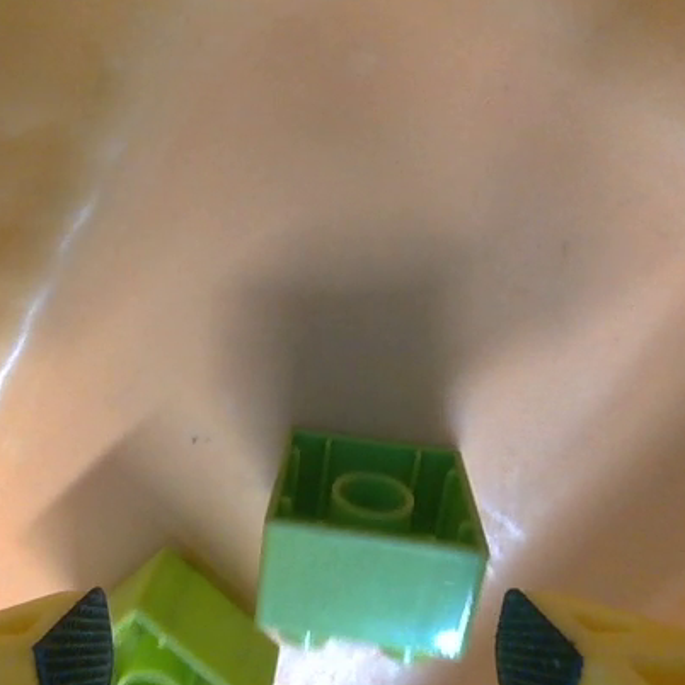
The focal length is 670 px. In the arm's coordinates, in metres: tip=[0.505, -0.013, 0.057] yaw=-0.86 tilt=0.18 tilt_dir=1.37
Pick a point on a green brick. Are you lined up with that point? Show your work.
Green brick: at (377, 549)
Going straight down, the gripper lands at: (306, 606)
Offset right in the image ≈ 0.011 m
Offset up in the image ≈ 0.011 m
Image right, in the arm's axes = (cos(yaw), sin(yaw)) = (cos(-0.86), sin(-0.86)) = (0.652, -0.758)
Image up, in the arm's axes = (-sin(yaw), cos(yaw)) = (0.758, 0.652)
Move = offset right × image right + offset up × image up = 0.011 × (0.652, -0.758) + 0.011 × (0.758, 0.652) = (0.016, -0.001) m
Goal = tip + move = (0.505, -0.013) + (0.016, -0.001) = (0.521, -0.014) m
Distance to move = √(0.016² + (-0.001)²) = 0.016 m
Lined up (within 0.02 m)? 0.016 < 0.02, so yes
